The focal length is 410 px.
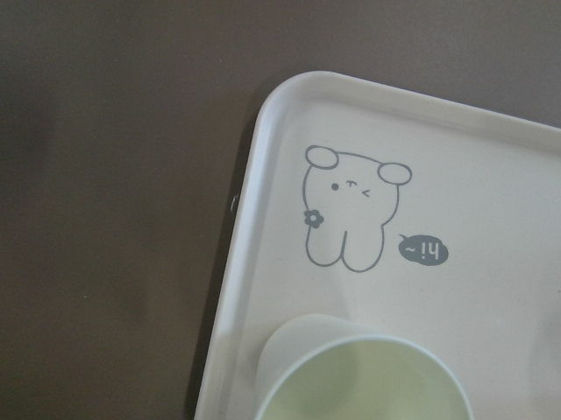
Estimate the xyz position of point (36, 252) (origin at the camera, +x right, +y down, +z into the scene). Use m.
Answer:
(-0.121, 0.020, 0.202)

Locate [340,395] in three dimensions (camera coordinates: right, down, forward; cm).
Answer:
(3.1, 9.6, 21.3)

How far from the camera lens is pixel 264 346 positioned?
211 mm

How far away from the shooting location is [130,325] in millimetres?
205

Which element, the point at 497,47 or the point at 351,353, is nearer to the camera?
the point at 351,353

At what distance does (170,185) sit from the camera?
0.211 meters

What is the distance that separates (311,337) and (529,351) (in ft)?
0.417

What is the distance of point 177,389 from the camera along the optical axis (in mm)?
206

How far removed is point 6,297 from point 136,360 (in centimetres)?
7.0

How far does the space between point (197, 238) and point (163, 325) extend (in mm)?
47

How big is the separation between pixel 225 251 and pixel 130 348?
0.068m

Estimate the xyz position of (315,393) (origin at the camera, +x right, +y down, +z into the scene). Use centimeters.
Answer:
(1.8, 9.4, 21.2)

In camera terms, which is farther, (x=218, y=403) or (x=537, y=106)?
(x=537, y=106)

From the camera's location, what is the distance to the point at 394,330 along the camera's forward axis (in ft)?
0.720

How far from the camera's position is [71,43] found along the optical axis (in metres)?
0.210

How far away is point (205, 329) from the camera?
0.209m

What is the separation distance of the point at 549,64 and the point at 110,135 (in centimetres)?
25.3

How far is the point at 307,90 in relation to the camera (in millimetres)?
215

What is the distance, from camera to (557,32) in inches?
9.53

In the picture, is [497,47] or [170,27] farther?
[497,47]

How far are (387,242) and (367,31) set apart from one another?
118 millimetres
